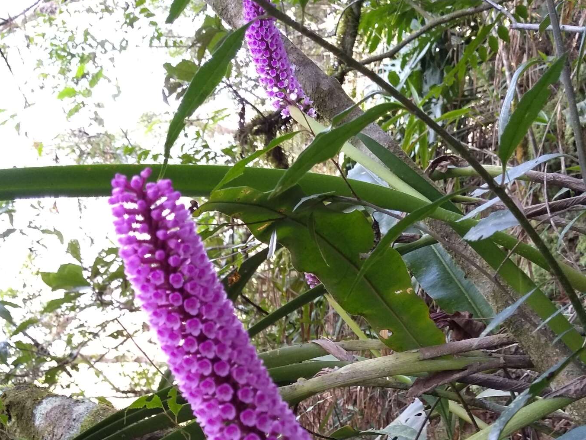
How far into the scene is the small green leaflet located at x=204, y=83, counting from the camera?
1: 48.5 centimetres 2: 28.4 centimetres 3: 16.7 centimetres
Answer:
1
How far into the scene is the surface at x=132, y=205, counting from the camera?
1: 42.3 centimetres 2: 90.6 centimetres 3: 193.8 centimetres
Answer:
1
How far into the scene is the surface at x=201, y=282, counting from the camera?
1: 21.1 centimetres 2: 5.4 centimetres 3: 10.7 centimetres 4: 41.6 centimetres
Answer:
4
How far into the scene is the surface at x=202, y=295, counting from the camera?
1: 41.4 centimetres 2: 22.1 centimetres 3: 11.8 centimetres 4: 6.3 centimetres
Answer:
1
How far into the scene is the surface at x=196, y=331, counting from the camera?
1: 20.1 centimetres 2: 41.0 centimetres
Answer:
2
If I drew a straight line from the surface at x=132, y=205 to the small green leaflet located at x=204, y=83, how long would it be?
1: 19.0 centimetres 2: 34.5 centimetres 3: 10.4 centimetres 4: 5.7 centimetres
Answer:
3
